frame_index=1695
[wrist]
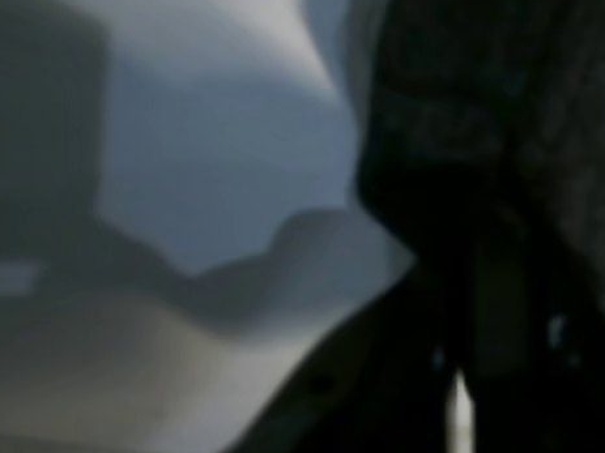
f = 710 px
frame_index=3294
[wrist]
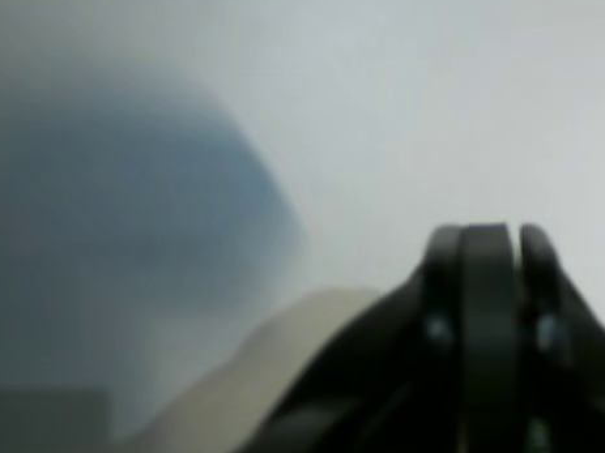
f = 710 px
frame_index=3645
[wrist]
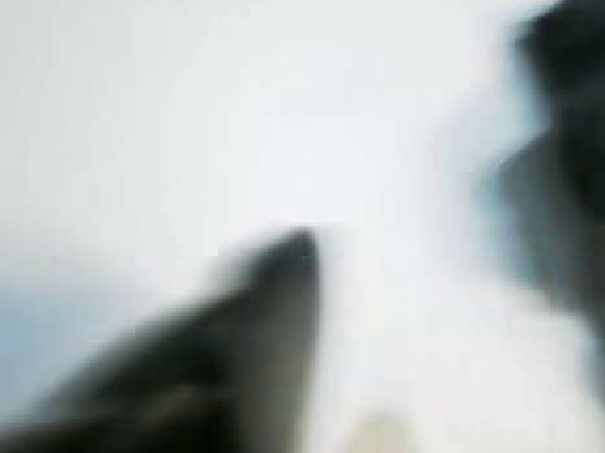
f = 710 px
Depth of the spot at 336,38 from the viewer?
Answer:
That's 0.190 m.
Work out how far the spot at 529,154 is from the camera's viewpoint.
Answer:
Close to 0.188 m.
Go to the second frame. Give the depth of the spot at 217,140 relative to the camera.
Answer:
0.174 m.
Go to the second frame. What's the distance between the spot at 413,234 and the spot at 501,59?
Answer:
About 0.045 m apart.
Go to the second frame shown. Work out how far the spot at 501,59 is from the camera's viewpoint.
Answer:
0.161 m.
